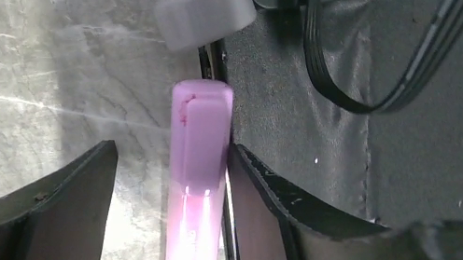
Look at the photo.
gripper lateral delta to the glossy pink marker at (x=197, y=202) - 1 centimeter to the right
sensor-to-glossy pink marker at (x=197, y=202) distance - 15 centimeters
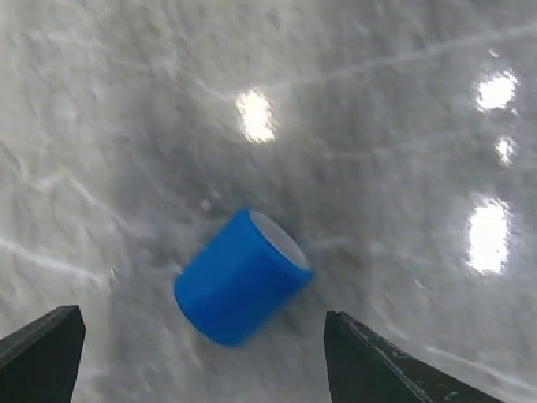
gripper lateral delta to the blue marker pen at (x=245, y=278) - 1 centimeter to the right
sensor-to-blue marker pen at (x=245, y=278) distance - 14 centimeters
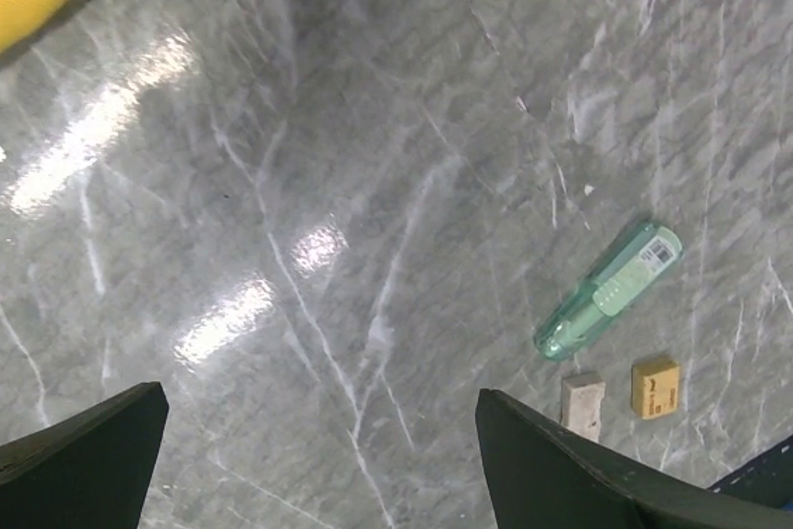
gripper lateral delta to the marker at (x=609, y=290) - 14 centimeters to the right
sensor-to-marker at (x=609, y=290) distance - 27 centimeters
